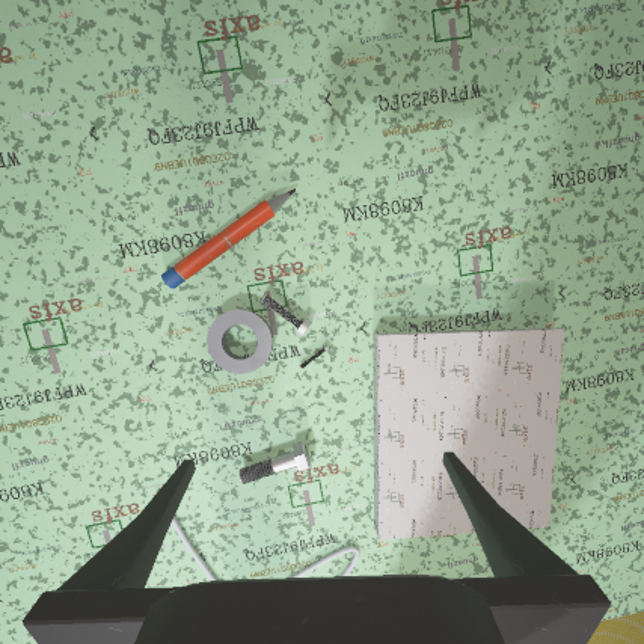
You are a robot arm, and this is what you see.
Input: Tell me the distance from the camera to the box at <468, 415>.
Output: 29 cm
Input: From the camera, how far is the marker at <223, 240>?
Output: 29 cm
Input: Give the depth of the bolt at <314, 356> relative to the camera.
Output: 30 cm
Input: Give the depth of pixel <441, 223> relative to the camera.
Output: 31 cm
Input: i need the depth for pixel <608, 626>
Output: 121 cm
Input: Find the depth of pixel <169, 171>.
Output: 30 cm
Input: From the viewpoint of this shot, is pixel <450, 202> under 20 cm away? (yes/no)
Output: No
